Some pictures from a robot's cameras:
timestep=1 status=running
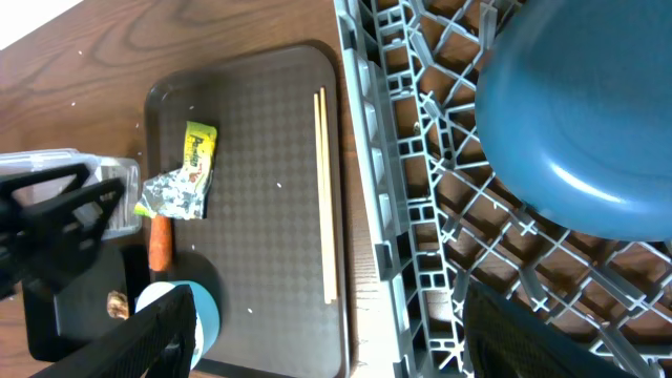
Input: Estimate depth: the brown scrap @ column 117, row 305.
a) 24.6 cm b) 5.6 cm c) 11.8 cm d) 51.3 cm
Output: d)
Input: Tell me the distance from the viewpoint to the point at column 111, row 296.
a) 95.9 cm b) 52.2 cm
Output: b)
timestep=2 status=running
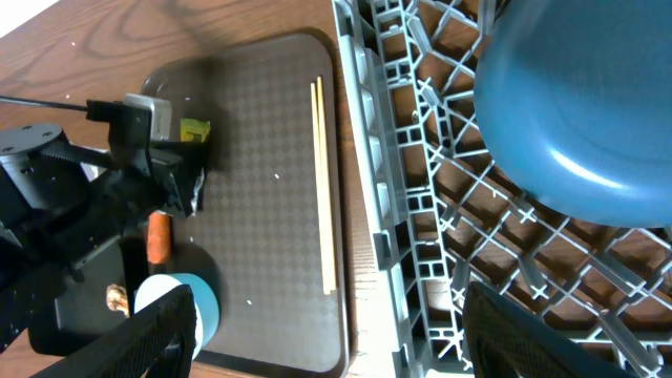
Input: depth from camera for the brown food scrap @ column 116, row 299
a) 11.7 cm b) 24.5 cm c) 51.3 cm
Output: c)
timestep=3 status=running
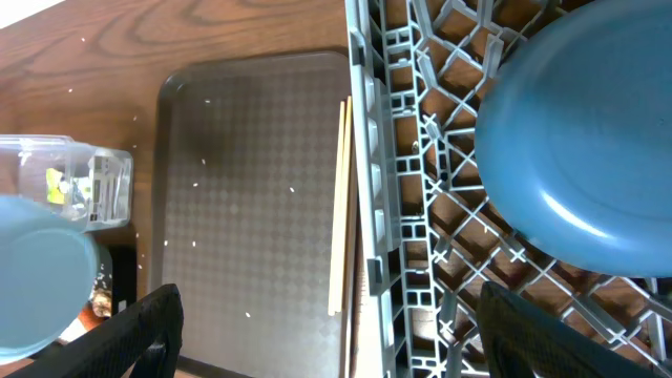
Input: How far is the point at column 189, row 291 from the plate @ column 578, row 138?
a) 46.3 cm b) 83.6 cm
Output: a)
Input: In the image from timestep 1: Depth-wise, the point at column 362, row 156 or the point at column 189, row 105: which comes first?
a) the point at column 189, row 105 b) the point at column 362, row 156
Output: b)
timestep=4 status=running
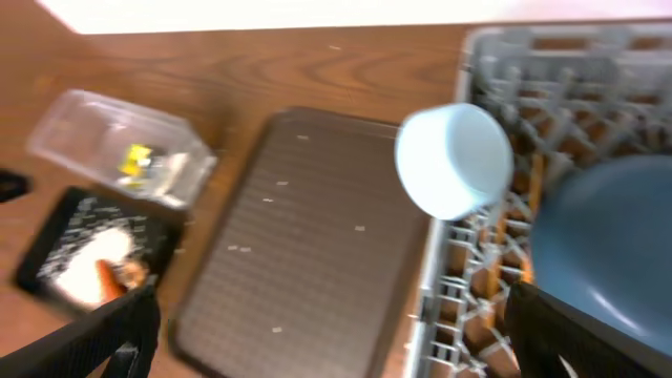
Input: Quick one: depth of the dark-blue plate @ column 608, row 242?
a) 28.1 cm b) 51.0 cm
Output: a)
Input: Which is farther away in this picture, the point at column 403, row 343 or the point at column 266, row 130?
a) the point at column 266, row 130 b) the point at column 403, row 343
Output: a)
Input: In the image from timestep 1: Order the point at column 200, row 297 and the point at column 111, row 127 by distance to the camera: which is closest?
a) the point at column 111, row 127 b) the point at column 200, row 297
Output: b)
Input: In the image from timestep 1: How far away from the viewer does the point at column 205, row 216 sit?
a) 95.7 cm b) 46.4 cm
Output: b)
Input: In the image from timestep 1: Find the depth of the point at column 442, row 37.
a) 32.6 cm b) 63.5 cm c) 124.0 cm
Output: a)
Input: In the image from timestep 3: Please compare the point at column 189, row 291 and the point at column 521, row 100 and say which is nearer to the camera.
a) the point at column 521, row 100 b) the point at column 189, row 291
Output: a)
